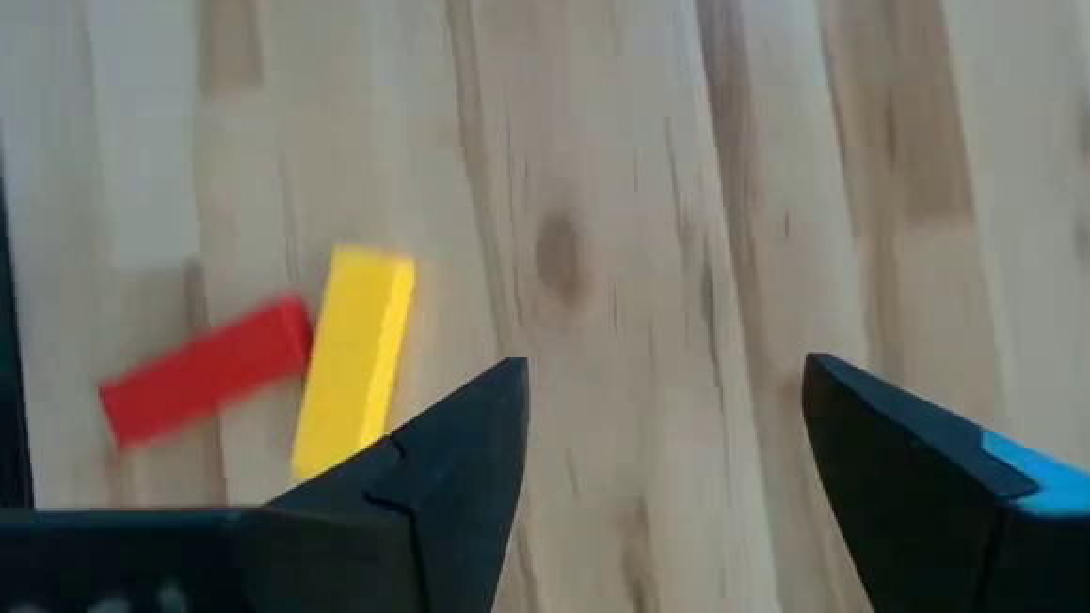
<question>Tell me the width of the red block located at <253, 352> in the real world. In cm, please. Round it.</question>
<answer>Somewhere near 3 centimetres.</answer>
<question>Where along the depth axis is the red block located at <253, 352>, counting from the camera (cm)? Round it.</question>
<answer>I'd estimate 24 centimetres.</answer>
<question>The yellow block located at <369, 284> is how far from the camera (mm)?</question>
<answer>Looks like 229 millimetres.</answer>
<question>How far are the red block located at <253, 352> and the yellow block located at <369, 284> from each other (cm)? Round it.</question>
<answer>Best guess: 6 centimetres.</answer>
